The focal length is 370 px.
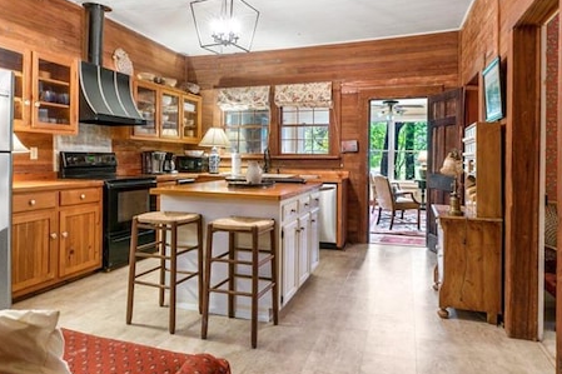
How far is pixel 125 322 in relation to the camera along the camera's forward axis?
2.73 metres

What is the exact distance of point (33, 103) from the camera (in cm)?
340

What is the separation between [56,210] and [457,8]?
15.1 ft

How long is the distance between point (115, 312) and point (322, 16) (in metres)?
3.77

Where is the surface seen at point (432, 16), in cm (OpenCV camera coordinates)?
(180, -202, 437)

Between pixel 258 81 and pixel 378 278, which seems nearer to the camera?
pixel 378 278

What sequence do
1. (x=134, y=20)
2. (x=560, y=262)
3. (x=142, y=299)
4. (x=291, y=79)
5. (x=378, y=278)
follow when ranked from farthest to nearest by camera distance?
(x=291, y=79)
(x=134, y=20)
(x=378, y=278)
(x=142, y=299)
(x=560, y=262)

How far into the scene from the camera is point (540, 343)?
2429 mm

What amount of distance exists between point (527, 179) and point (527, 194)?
3.9 inches

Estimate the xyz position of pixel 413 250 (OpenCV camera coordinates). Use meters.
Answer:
(1.74, 0.83, 4.90)

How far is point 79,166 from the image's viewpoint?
4062mm

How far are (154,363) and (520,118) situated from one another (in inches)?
97.9

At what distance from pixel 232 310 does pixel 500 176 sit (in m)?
2.19

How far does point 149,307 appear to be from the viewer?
3.02 meters

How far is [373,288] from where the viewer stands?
3.48 meters

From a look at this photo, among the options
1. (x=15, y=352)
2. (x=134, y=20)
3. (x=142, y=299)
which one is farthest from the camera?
(x=134, y=20)

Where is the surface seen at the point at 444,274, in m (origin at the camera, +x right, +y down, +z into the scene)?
(1.22, 0.65, 2.79)

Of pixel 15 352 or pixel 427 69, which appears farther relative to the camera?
pixel 427 69

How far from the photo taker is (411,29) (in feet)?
15.7

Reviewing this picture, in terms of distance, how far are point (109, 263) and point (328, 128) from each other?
336cm

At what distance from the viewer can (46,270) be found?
3.29m

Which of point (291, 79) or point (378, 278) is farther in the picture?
point (291, 79)

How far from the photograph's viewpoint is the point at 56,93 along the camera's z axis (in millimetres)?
3756
